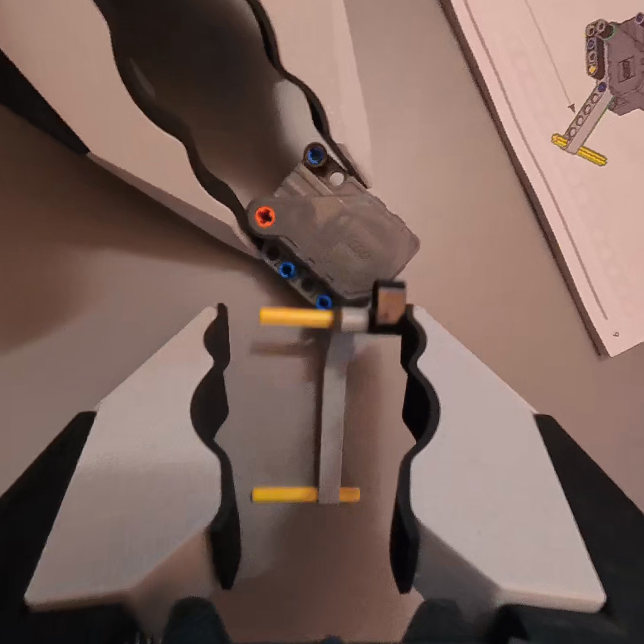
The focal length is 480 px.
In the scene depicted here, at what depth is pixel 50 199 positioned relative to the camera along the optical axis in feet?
0.574

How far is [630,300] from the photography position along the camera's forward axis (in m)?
0.193

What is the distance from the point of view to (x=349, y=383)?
181mm

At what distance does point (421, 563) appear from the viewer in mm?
69

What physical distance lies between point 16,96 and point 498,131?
0.164 meters

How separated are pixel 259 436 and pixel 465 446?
0.108m

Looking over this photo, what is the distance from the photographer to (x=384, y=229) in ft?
0.499

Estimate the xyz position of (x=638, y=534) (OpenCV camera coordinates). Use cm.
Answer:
(4.6, 3.1, 6.8)

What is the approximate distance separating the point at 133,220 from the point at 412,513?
15.1 centimetres

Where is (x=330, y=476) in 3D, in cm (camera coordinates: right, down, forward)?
(0.3, 5.8, 17.4)

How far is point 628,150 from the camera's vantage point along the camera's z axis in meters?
0.197

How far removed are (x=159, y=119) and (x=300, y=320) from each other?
7.0 centimetres

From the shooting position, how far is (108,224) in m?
0.176

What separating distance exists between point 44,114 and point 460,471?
0.426 ft

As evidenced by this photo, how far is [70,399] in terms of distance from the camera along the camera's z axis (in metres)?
0.171

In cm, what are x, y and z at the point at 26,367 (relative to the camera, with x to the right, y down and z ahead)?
(-10.7, 1.7, 17.0)

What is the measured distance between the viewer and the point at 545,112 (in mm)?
195
